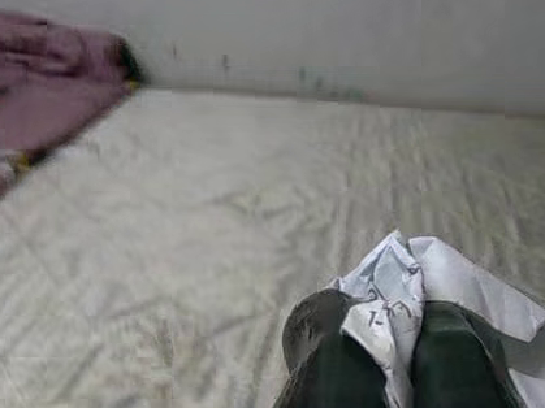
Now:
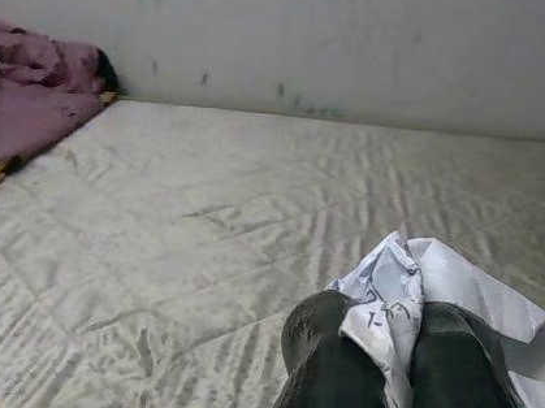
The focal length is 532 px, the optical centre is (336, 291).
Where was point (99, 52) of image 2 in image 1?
[120, 40]
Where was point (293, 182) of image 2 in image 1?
[315, 167]
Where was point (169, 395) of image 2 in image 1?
[189, 385]
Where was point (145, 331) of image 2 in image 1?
[165, 321]
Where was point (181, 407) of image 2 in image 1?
[200, 397]
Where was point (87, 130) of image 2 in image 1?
[110, 119]
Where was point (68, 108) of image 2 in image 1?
[91, 98]
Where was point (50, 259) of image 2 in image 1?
[73, 249]
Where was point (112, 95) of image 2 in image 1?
[134, 83]
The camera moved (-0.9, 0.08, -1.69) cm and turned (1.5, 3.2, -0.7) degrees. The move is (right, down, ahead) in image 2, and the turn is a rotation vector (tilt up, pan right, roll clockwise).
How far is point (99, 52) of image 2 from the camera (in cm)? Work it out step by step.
In image 1: (120, 40)
Lens distortion: small
With the camera's turn undone = (120, 40) rotated by (-1.5, -3.2, 0.7) degrees = (91, 48)
Disparity in x = 91 - 99 = -8 px, too small to triangulate
Depth by eye ≈ 117.1 cm
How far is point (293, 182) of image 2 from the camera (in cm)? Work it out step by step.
In image 1: (315, 167)
Lens distortion: small
With the camera's turn undone = (315, 167) rotated by (-1.5, -3.2, 0.7) degrees = (287, 181)
Disparity in x = 287 - 293 = -6 px, too small to triangulate
Depth by eye ≈ 97.2 cm
